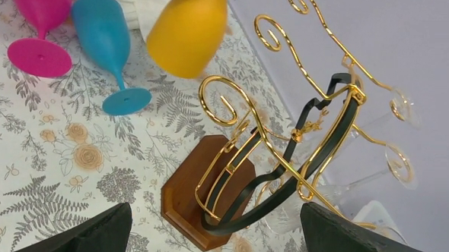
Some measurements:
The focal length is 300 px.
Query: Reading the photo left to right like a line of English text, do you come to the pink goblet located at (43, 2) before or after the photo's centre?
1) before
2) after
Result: 1
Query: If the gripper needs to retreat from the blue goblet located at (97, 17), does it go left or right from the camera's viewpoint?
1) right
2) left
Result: 1
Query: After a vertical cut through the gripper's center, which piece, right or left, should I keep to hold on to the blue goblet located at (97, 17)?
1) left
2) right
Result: 1
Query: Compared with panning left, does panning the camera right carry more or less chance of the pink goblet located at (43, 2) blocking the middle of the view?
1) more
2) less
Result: 2
